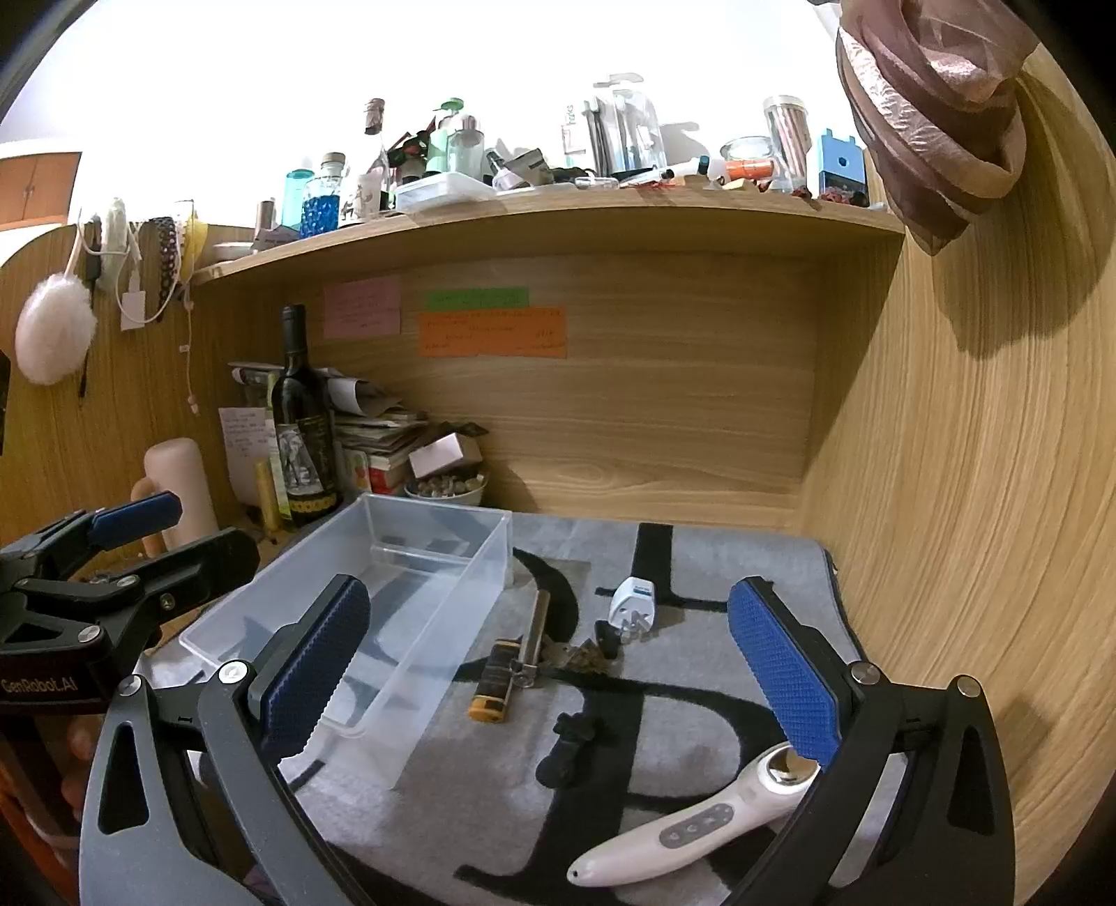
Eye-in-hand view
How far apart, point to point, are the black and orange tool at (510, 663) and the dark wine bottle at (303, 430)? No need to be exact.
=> about 34 cm
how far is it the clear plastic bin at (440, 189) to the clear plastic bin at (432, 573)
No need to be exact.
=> about 35 cm
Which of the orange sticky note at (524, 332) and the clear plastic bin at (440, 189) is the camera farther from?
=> the orange sticky note
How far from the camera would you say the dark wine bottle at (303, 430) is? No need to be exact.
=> about 43 cm
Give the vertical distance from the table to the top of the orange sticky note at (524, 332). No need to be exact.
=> about 24 cm
